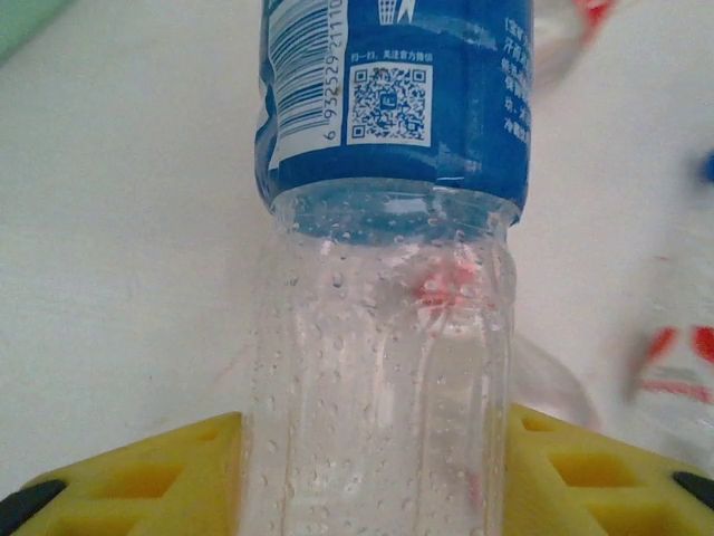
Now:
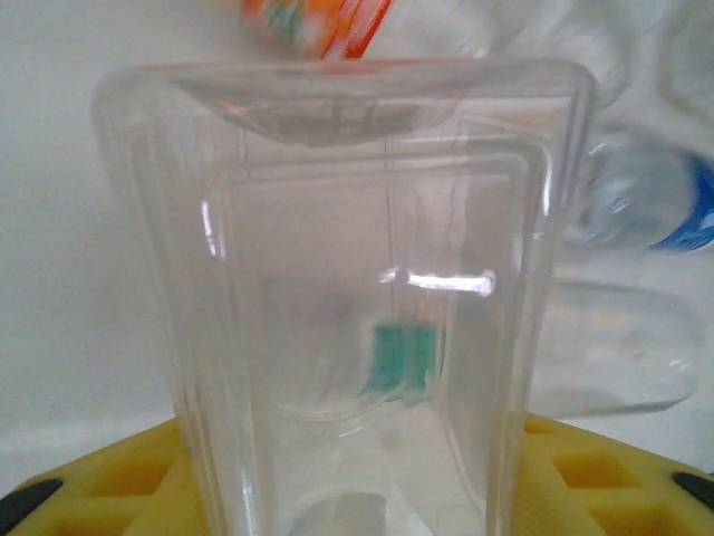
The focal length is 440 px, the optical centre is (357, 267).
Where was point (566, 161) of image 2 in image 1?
out of view
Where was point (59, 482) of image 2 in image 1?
on the gripper
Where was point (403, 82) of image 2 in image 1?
out of view
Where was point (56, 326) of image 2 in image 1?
out of view
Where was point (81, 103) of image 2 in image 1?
out of view
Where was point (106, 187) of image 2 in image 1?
out of view
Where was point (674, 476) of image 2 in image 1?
on the gripper
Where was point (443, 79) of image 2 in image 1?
out of view
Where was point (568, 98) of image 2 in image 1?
out of view
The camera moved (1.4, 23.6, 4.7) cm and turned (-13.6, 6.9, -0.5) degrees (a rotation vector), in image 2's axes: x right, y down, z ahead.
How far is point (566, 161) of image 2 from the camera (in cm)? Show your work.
Match in image 1: out of view, so can't triangulate
Depth ≈ 23.5 cm
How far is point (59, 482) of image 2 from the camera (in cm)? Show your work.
Match in image 1: it moves with the camera, so can't triangulate
Depth ≈ 6.3 cm
